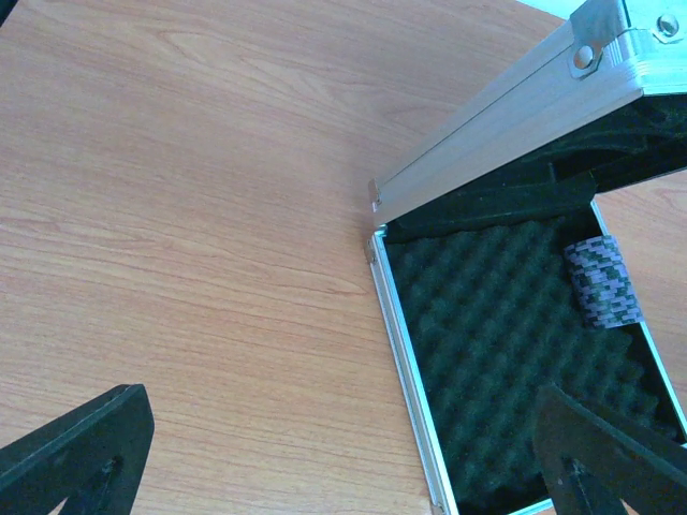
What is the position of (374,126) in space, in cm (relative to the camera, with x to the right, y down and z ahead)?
(3.0, -11.8, 37.0)

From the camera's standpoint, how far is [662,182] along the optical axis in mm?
430

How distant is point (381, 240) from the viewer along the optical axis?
303 millimetres

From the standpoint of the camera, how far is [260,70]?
1.184 ft

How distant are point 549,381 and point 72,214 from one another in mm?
366

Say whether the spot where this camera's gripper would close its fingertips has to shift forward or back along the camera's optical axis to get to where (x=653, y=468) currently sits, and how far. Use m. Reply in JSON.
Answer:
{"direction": "back", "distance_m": 0.035}

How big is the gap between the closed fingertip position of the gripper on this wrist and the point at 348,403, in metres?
0.208

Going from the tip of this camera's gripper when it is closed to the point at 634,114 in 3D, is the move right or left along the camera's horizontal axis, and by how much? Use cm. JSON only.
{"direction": "right", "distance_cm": 8.3}

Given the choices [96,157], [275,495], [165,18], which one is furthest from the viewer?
[165,18]

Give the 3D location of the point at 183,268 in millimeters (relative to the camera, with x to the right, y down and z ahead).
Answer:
(-110, 6, 295)

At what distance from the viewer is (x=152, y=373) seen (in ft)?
0.887

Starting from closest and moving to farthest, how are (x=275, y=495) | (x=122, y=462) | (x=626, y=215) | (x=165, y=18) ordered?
(x=122, y=462), (x=275, y=495), (x=165, y=18), (x=626, y=215)

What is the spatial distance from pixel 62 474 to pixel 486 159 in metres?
0.168

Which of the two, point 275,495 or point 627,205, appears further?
point 627,205

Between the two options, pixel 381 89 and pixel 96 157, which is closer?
pixel 96 157

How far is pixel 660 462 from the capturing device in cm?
5.9

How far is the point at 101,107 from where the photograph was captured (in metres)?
0.318

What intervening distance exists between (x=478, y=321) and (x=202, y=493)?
0.220 m

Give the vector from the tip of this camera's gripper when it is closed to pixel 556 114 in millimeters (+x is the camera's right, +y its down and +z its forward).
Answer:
(69, -81, 39)

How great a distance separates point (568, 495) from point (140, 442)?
0.089m

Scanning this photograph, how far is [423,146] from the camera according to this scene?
0.735ft

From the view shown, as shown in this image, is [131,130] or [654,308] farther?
[654,308]

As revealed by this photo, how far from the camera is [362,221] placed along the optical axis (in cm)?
33.8

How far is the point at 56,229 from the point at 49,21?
0.178m

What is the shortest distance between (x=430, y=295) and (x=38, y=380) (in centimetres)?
26.4

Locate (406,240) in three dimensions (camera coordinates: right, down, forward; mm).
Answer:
(50, -14, 316)

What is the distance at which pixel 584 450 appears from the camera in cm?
7.6
